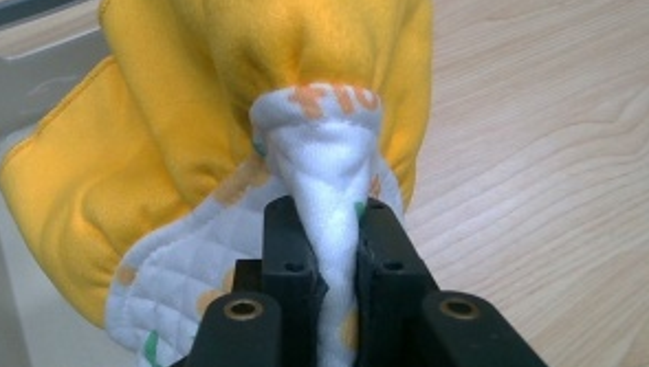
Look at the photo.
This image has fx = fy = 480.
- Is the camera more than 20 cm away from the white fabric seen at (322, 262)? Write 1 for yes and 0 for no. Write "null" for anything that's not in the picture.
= 0
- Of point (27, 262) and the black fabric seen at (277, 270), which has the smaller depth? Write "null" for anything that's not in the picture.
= null
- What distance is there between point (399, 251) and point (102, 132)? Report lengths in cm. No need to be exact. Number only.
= 12
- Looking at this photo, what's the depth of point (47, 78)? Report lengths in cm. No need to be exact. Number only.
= 28
